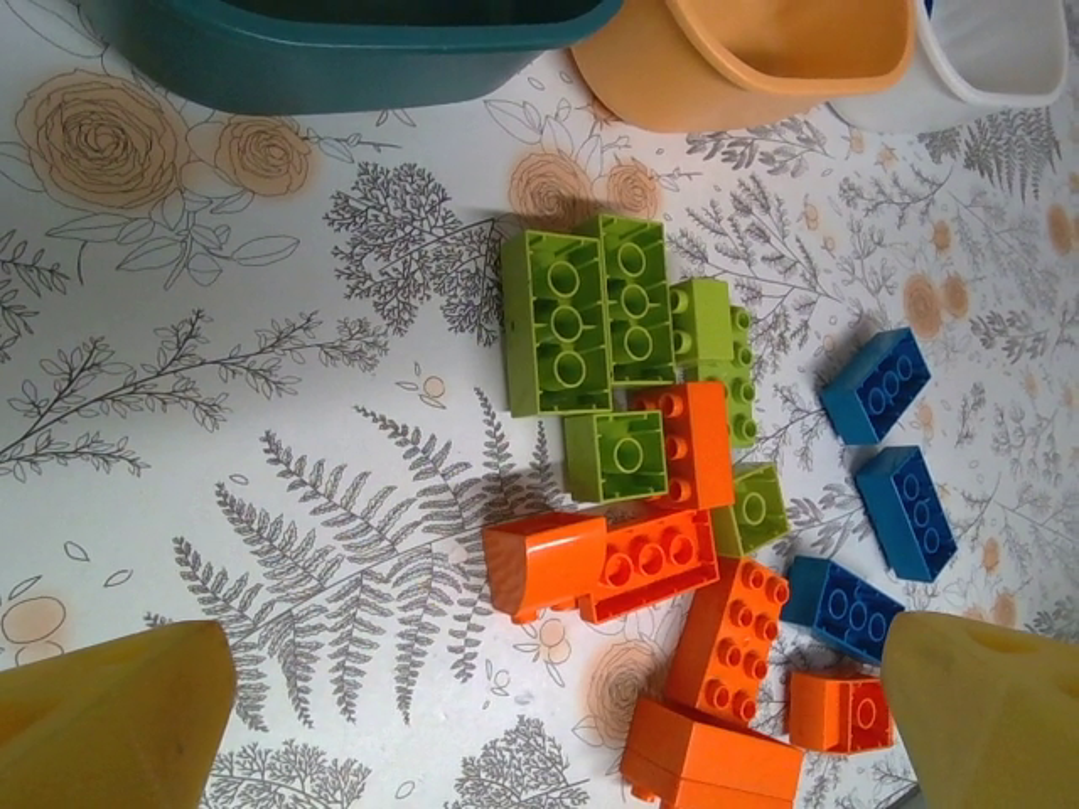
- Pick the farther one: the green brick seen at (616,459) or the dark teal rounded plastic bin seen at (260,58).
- I think the green brick.
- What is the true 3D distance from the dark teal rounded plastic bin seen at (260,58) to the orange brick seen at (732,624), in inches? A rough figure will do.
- Close to 10 in.
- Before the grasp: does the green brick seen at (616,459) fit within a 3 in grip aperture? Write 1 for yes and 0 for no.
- 1
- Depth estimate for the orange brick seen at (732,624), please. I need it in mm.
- 262 mm, roughly.
